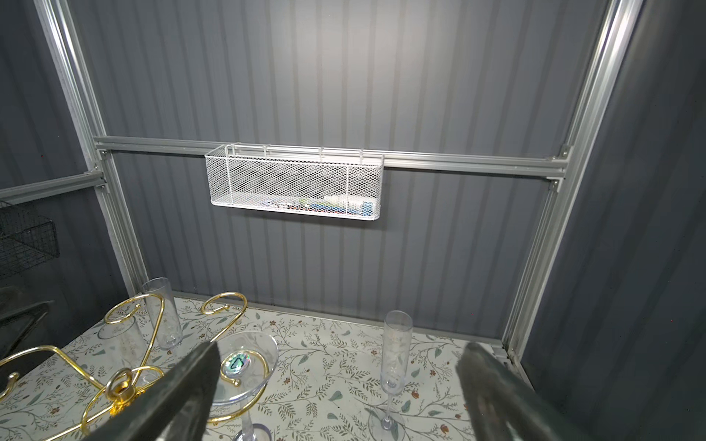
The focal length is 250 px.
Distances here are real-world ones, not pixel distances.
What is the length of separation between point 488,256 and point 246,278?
71.1 centimetres

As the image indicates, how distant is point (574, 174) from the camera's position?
1.642 ft

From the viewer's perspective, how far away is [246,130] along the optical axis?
0.63m

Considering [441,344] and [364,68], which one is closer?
[364,68]

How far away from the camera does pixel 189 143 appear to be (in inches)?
26.11

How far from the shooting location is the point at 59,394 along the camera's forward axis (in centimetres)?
53.4

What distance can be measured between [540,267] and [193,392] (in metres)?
0.73

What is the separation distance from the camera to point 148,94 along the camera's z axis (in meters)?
0.65

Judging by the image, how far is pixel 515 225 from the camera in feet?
1.93

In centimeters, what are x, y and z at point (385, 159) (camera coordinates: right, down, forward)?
(10.6, -12.2, 57.6)

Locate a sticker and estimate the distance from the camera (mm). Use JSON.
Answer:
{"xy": [236, 363], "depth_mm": 219}

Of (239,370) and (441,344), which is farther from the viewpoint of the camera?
(441,344)

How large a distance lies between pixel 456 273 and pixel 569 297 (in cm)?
22.2

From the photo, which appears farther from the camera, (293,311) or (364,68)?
(293,311)

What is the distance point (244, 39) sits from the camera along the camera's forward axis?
56.0cm

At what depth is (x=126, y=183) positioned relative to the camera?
2.502ft

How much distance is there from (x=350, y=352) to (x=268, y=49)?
71.3 cm

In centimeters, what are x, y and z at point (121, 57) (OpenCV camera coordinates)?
(-55.9, -37.9, 63.3)
